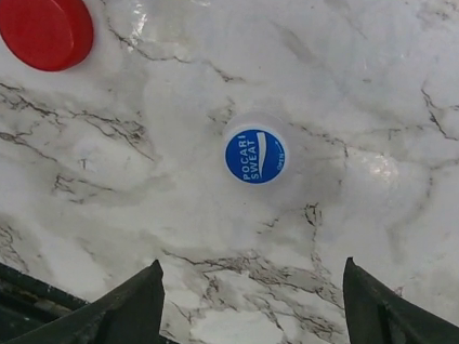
Prompt: Check whether the width of the blue label at x=257, y=155 is under 50 millimetres.
(A) Yes
(B) No
Response: A

Prompt: How far away from the viewer does the plain red cap at x=44, y=20 sit?
(A) 152 millimetres
(B) 271 millimetres
Response: A

Prompt: What's the camera depth reading for the blue label at x=257, y=155?
(A) 174 millimetres
(B) 87 millimetres
Response: A

